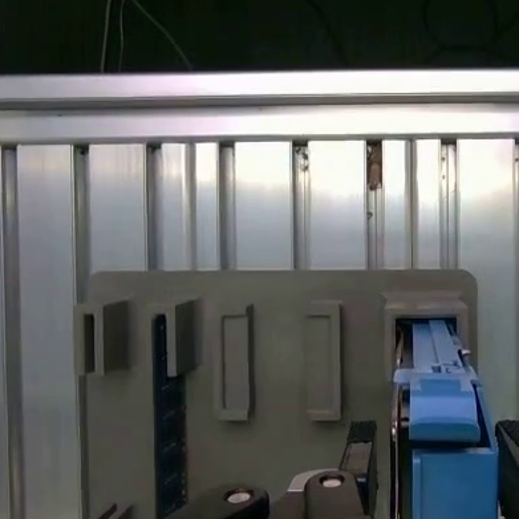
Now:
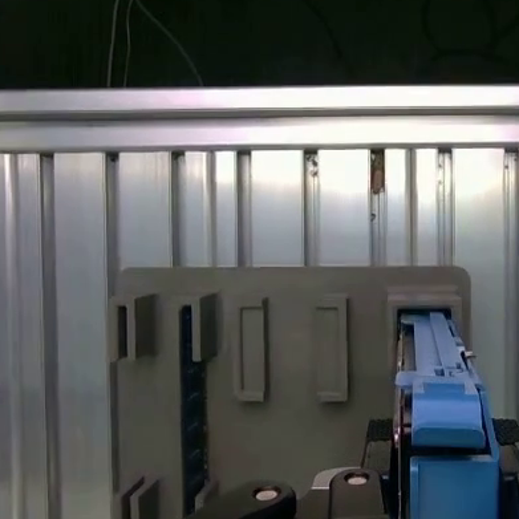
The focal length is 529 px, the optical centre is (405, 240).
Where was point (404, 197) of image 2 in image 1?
[403, 193]
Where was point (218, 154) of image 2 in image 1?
[198, 146]
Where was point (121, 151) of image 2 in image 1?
[91, 143]
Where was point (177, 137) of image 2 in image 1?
[152, 127]
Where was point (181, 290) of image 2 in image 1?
[156, 296]
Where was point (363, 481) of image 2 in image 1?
on the gripper
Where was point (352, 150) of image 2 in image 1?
[346, 142]
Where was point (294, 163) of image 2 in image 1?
[282, 157]
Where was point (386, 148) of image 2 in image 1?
[384, 139]
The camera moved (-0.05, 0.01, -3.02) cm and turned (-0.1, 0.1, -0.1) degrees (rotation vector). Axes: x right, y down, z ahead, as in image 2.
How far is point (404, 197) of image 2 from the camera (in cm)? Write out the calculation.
Match in image 1: (403, 193)
Lens distortion: small
With the camera's turn undone = (403, 193) rotated by (0.1, -0.1, 0.1) degrees = (402, 192)
Parallax in y = 192 - 197 = -5 px, too small to triangulate
Depth by eye: about 31.5 cm
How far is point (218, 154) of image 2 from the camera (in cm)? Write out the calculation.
Match in image 1: (198, 146)
Lens distortion: small
With the camera's turn undone = (198, 146) rotated by (0.1, -0.1, 0.1) degrees = (197, 145)
Parallax in x = 197 - 218 = -21 px
Pixels from centre = 197 - 405 = -208 px
Depth = (focal length * move right - pixels from centre * move ahead) / parallax = (529 * (-0.05) - (-208) * (-3.02)) / (-21) = (-26.45 - 628.16) / (-21) = -654.61 / (-21) = 31.2 cm
